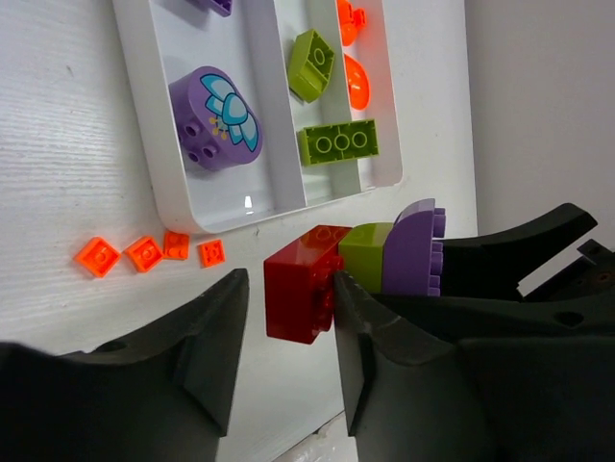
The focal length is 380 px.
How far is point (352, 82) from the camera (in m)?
0.359
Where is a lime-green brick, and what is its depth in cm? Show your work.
Position in the image: (361, 245)
Endpoints: (339, 250), (382, 258)
Size in pixels = √((382 - 339)² + (258 - 250)²) = 44 px
Physical size ≈ 1.8 cm
Distance from the camera = focal length · physical size / size in pixels = 380 · 1.8 / 44 = 15.5 cm
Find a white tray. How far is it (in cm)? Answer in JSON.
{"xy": [171, 38], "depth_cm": 23.7}
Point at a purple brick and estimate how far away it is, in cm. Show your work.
Position in the image: (413, 259)
Endpoints: (411, 294), (416, 202)
Size in pixels = √((416 - 411)² + (294 - 202)²) = 92 px
Physical size ≈ 3.9 cm
Distance from the camera = focal length · physical size / size in pixels = 380 · 3.9 / 92 = 16.1 cm
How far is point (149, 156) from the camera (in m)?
0.220
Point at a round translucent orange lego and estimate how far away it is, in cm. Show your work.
Position in the image: (357, 77)
Endpoints: (355, 60), (362, 109)
Size in pixels = √((362 - 355)² + (109 - 60)²) = 49 px
Physical size ≈ 4.6 cm
Distance from the camera = focal length · physical size / size in pixels = 380 · 4.6 / 49 = 35.7 cm
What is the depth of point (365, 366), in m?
0.073
